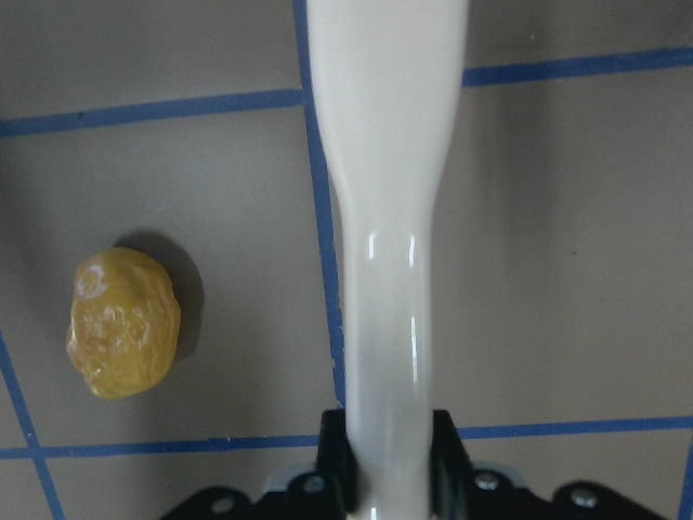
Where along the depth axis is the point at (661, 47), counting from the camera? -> 10.7 in.
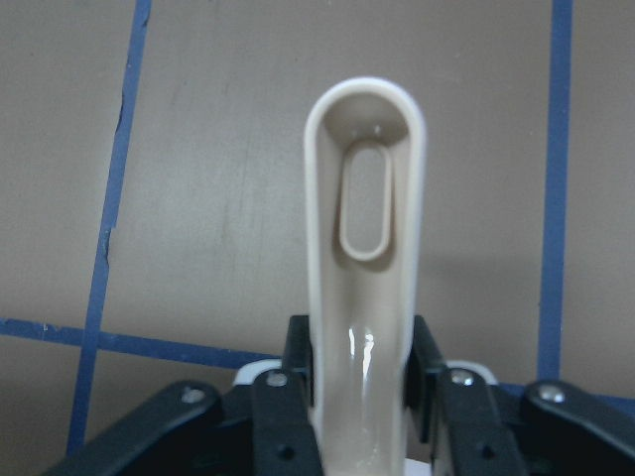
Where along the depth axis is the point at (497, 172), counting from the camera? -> 9.6 in.
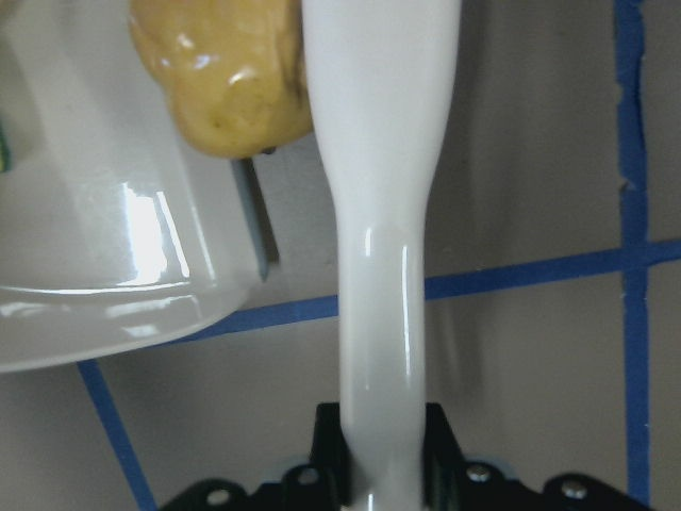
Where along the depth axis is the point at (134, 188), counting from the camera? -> 7.7 in.
